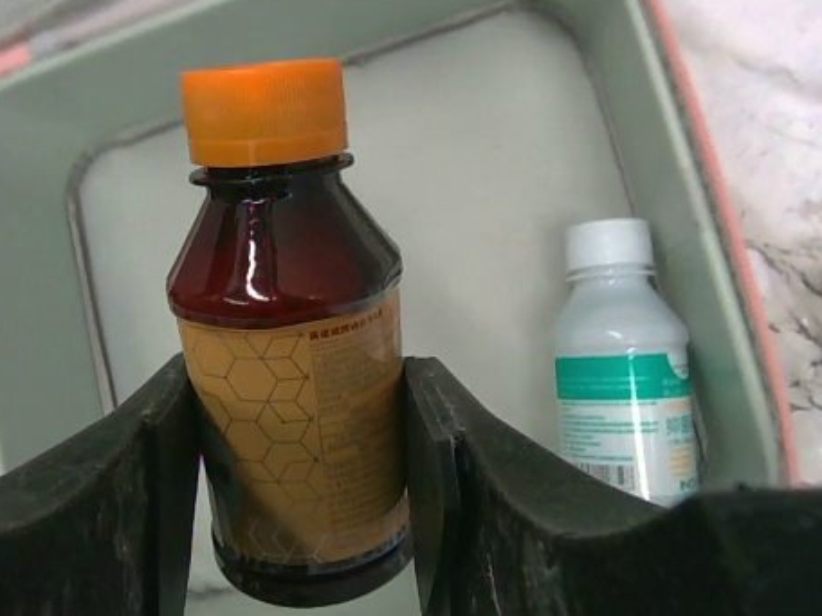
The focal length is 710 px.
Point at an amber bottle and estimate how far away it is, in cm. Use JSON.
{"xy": [285, 274], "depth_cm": 11.3}
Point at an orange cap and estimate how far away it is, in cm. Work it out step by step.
Location: (276, 112)
Edge pixels: (187, 122), (344, 106)
Size in the image = sqrt((344 - 187)^2 + (122 - 106)^2) = 158 px
True size: about 2.6 cm
Depth = focal length * true size / size in the image = 710 * 2.6 / 158 = 11.7 cm
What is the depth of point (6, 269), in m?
0.276
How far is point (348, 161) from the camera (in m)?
0.123
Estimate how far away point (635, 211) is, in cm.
26.1
